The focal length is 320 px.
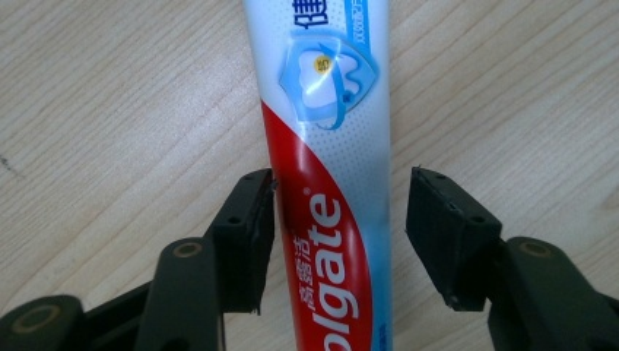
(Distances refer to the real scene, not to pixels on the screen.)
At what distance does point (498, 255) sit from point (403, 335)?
96 mm

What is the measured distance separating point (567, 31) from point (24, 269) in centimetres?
24.6

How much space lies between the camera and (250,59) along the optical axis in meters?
0.120

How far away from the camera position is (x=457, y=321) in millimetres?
143

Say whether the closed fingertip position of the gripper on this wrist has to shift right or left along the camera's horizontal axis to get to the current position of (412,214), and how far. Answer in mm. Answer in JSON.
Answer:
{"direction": "right", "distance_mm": 21}

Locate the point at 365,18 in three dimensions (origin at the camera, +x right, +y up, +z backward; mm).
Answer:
(18, 49, -99)

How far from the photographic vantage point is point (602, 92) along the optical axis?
0.120 m

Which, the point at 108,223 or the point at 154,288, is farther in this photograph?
the point at 108,223

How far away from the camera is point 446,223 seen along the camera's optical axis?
0.077m

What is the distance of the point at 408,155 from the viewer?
12.7 cm

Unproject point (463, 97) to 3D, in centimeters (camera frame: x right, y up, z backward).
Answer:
(6.0, 3.0, -12.1)

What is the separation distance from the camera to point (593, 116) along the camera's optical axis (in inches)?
4.80

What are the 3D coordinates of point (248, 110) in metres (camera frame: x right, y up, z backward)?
(-0.023, 0.025, -0.124)

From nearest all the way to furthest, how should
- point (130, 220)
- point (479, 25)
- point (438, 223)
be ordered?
point (438, 223) → point (479, 25) → point (130, 220)

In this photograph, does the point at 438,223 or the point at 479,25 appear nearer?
the point at 438,223

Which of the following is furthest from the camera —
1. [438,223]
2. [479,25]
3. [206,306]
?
[479,25]

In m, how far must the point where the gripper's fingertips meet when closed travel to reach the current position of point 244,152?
0.043

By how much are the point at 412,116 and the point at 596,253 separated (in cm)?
10.1

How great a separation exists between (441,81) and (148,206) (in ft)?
0.426

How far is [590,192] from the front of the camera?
0.422ft

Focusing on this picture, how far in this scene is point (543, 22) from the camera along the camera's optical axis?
0.115m

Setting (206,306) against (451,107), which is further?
(451,107)

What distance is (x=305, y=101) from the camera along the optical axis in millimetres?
99

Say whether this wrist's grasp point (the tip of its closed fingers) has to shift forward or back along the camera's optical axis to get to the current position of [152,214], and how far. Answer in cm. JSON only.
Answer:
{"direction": "forward", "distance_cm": 2.3}

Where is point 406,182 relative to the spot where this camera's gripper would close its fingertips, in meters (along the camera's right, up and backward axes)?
(0.030, 0.004, -0.017)

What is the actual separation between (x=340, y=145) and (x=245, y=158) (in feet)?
0.150

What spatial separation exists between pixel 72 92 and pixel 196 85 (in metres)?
0.050
